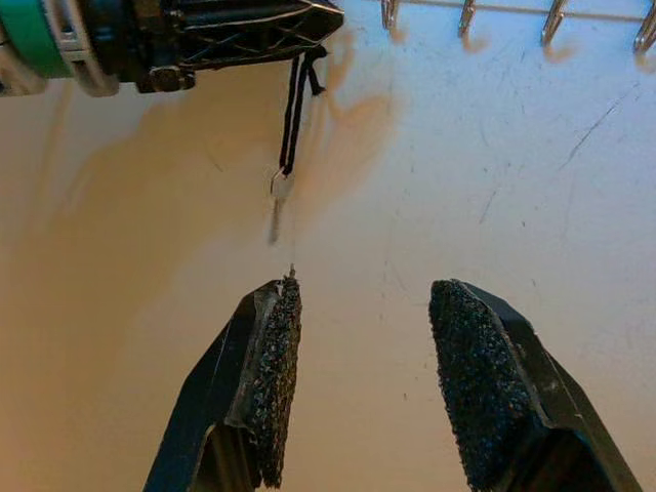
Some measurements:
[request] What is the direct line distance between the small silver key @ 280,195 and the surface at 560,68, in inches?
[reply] Approximately 6.9 in
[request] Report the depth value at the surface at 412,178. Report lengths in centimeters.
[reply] Approximately 25.1 cm
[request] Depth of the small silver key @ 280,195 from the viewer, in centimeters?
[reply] Approximately 28.1 cm
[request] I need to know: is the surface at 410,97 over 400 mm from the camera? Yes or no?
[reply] No
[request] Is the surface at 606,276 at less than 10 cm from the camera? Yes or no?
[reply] No
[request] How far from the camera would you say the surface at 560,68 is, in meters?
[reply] Approximately 0.209 m
